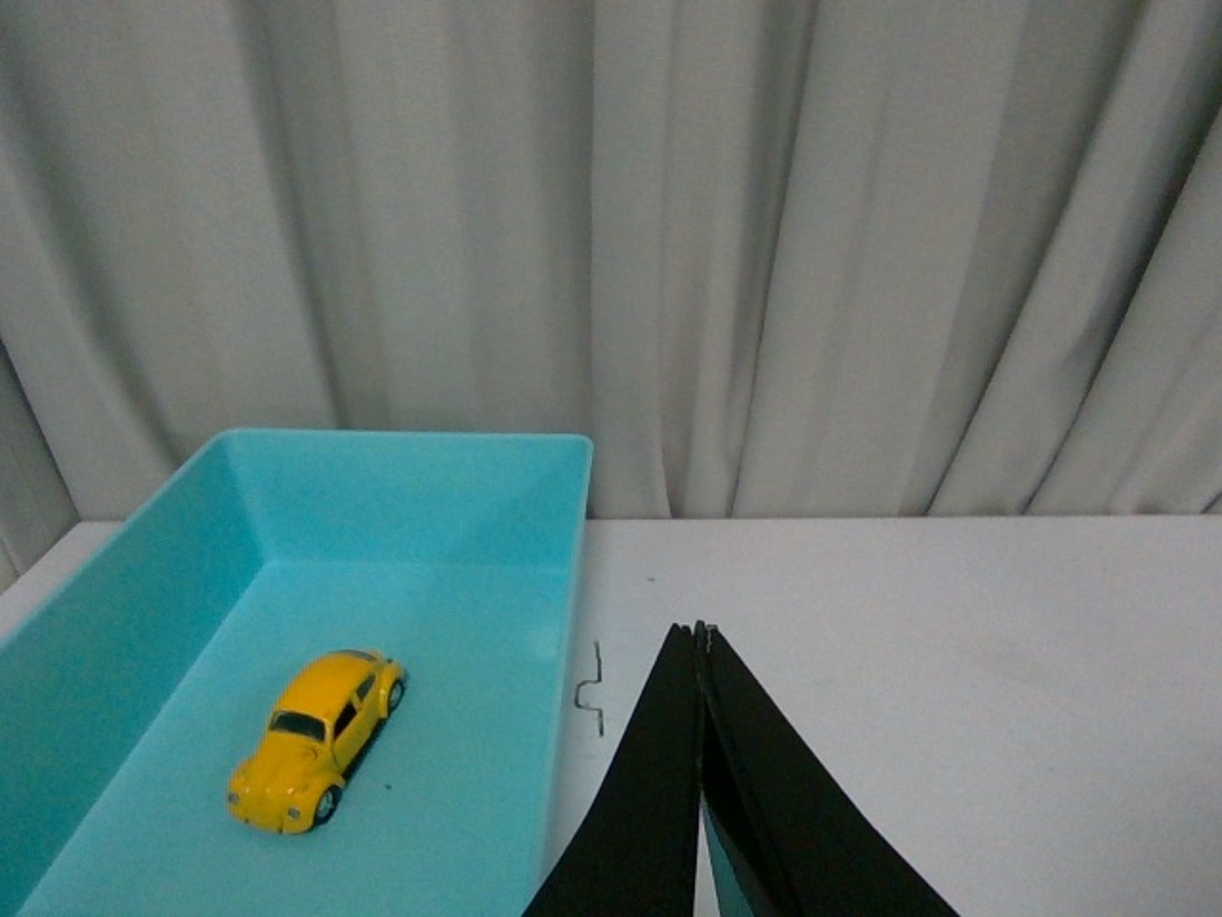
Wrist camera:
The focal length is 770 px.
- the toy width estimate (inches): 1.9
- the teal bin/the toy farther from lens: teal bin
